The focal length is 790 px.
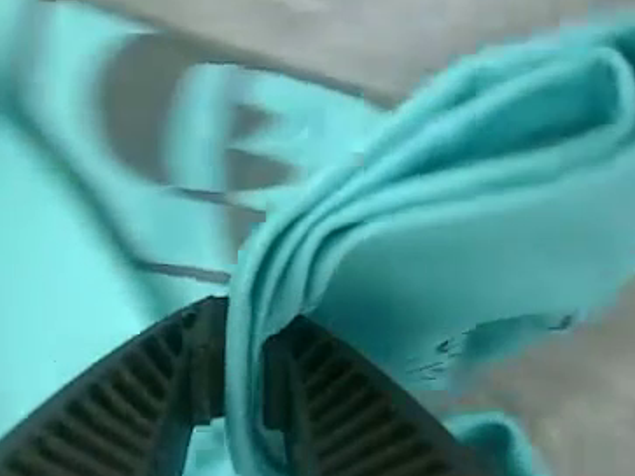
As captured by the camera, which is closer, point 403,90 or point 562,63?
point 562,63

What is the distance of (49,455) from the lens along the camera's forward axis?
93mm

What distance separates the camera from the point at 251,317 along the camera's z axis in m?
0.13

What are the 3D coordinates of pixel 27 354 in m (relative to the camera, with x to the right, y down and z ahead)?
(-0.068, 0.027, 0.186)

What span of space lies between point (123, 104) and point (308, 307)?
81 millimetres

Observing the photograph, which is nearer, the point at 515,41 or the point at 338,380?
the point at 338,380

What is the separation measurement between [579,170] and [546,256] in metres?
0.02

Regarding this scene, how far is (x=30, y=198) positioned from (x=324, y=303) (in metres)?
0.08

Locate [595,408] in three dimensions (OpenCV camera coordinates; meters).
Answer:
(0.072, 0.044, 0.209)

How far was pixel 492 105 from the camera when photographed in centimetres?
12.7

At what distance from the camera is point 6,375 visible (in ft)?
0.62

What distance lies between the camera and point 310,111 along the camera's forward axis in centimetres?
18.7

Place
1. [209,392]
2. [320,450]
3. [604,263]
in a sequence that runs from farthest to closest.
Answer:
[604,263]
[209,392]
[320,450]

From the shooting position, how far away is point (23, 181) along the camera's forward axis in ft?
0.58

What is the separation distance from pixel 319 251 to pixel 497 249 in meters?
0.03

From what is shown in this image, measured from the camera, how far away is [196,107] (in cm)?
18.6

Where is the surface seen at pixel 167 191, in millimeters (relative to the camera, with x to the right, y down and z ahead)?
(-36, -11, 190)

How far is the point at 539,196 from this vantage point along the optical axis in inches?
5.11

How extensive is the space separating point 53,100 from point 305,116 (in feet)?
0.20

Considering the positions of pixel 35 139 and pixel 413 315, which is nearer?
pixel 413 315

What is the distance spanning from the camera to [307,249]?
0.412 feet

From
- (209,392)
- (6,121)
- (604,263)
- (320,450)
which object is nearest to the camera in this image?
(320,450)

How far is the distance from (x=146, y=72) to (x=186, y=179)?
0.089 feet
